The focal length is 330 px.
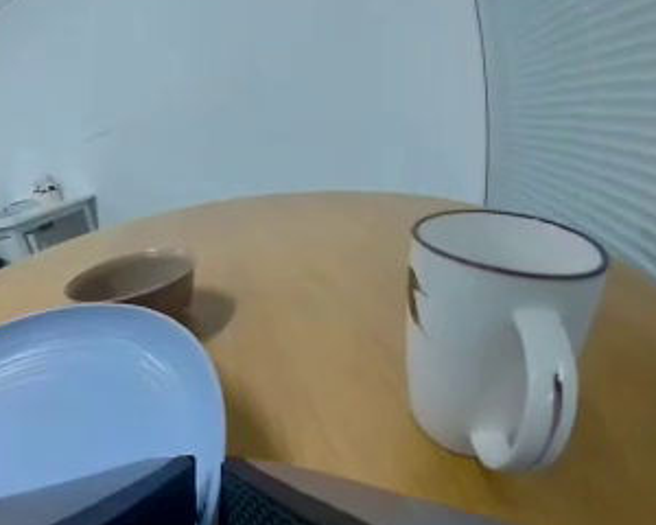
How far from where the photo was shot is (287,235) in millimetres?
450

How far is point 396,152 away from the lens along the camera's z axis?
130.0 cm

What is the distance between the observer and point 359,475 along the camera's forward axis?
135mm

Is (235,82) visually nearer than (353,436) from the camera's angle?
No

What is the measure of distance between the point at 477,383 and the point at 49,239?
237.3 centimetres

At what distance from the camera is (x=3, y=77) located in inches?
50.34

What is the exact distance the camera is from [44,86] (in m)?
1.302

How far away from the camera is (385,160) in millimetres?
1324

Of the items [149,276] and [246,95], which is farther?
[246,95]

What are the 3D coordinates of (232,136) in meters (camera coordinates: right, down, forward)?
(-0.388, -0.559, 1.362)

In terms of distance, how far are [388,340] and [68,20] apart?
210.2 centimetres

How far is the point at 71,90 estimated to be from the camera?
51.65 inches

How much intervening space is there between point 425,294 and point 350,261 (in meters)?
0.217

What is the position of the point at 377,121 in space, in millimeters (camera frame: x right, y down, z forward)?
(205, -535, 1273)

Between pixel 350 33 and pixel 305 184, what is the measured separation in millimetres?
618

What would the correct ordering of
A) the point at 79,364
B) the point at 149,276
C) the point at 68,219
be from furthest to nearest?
the point at 68,219, the point at 149,276, the point at 79,364

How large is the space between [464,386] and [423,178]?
4.151 feet

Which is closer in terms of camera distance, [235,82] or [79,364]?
[79,364]

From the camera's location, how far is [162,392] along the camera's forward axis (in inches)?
4.90

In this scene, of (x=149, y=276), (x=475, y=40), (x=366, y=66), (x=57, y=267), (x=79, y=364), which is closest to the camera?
(x=79, y=364)

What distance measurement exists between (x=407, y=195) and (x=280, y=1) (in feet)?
3.533

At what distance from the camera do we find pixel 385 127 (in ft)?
4.189

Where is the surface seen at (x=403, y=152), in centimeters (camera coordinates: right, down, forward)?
(29.8, -41.8, 129.4)
